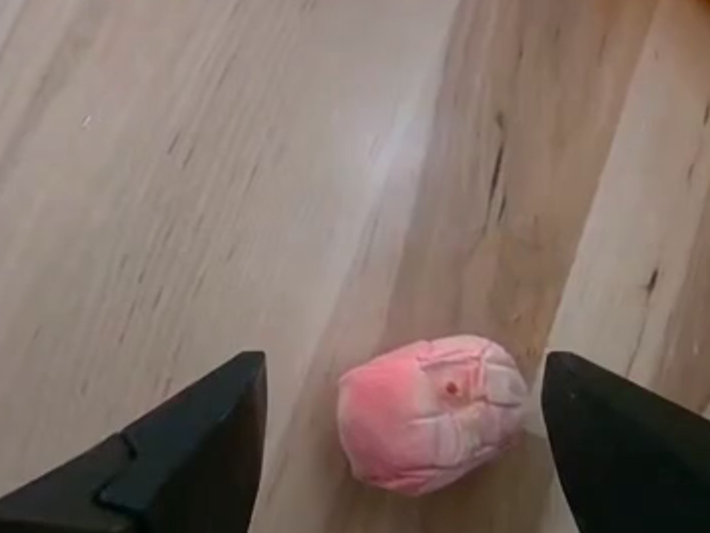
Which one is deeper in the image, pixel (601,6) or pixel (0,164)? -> Pixel (601,6).
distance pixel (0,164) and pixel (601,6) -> ~13.2 cm.
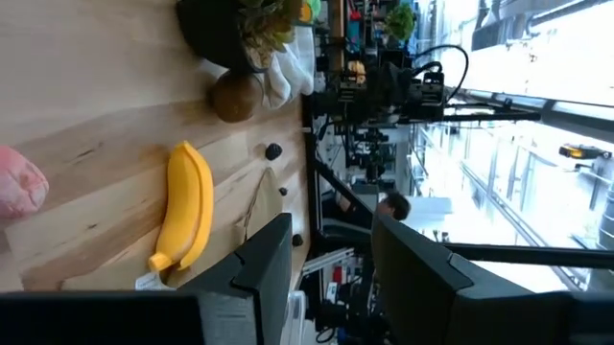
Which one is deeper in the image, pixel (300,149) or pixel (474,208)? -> Pixel (474,208).
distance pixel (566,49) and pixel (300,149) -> ~360.0 cm.
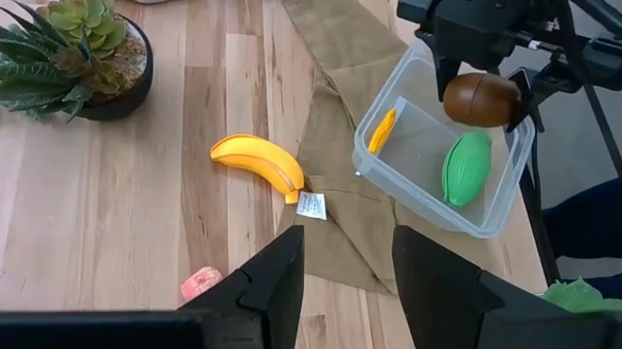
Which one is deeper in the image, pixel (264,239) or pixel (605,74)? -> Pixel (264,239).
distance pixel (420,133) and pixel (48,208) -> ~38.8 cm.
